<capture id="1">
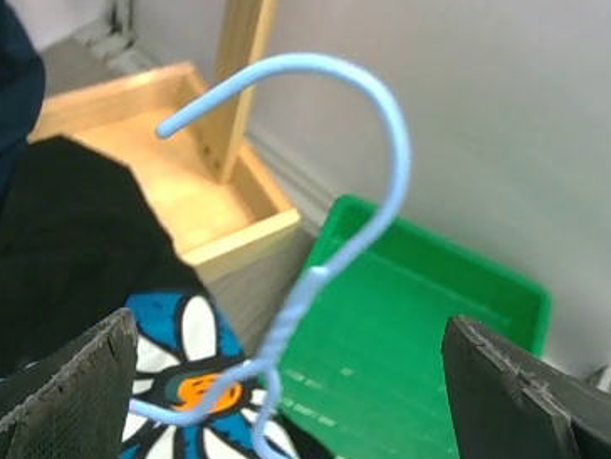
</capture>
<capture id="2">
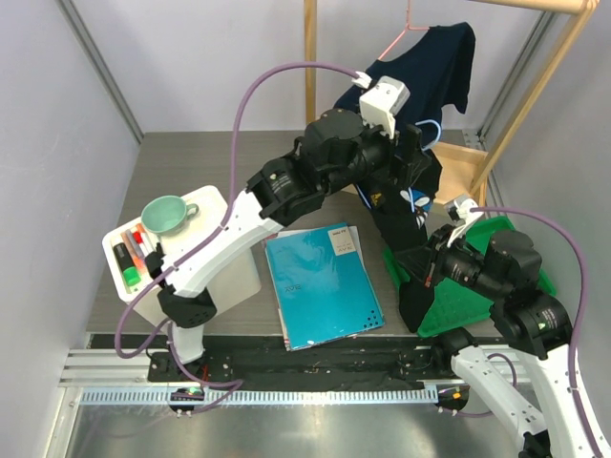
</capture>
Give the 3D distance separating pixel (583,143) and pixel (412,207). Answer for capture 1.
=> About 221 millimetres
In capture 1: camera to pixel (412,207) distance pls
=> About 756 millimetres
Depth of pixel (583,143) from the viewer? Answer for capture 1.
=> About 579 millimetres
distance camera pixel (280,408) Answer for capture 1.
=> About 603 millimetres
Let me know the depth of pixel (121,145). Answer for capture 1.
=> About 726 millimetres
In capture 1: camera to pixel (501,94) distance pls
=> About 603 millimetres
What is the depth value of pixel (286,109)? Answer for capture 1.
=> About 794 millimetres
